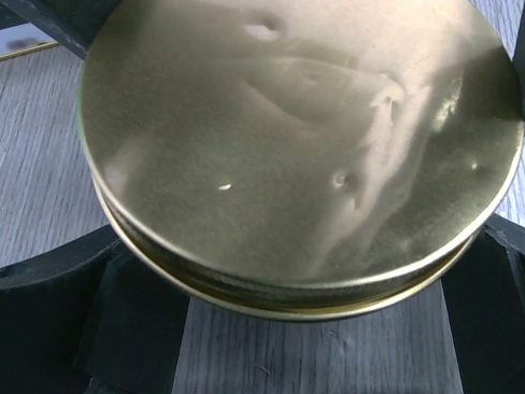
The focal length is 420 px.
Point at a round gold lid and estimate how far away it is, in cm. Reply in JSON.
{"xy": [300, 122], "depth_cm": 7.6}
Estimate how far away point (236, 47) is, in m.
0.08
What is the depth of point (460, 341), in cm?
11.6
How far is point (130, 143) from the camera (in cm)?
7.1
